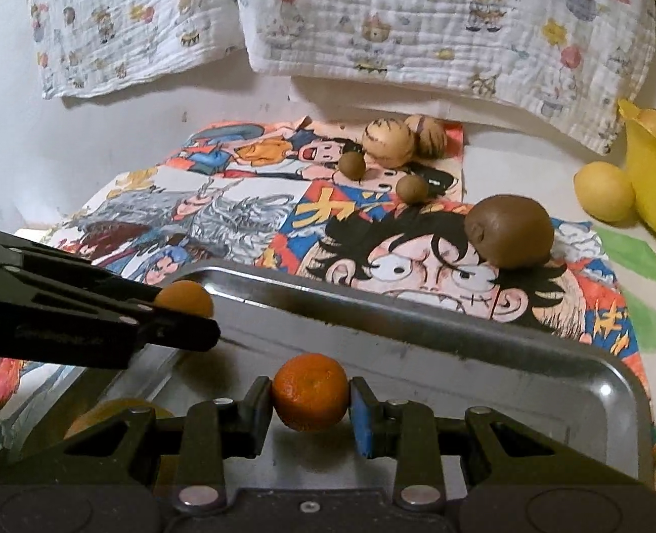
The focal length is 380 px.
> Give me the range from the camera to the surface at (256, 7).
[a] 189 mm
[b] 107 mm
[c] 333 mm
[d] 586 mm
c
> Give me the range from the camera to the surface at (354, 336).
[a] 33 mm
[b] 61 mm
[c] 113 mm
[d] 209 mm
d
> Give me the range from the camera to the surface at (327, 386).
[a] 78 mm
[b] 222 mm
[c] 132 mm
c
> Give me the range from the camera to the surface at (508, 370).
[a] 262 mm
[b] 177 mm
b
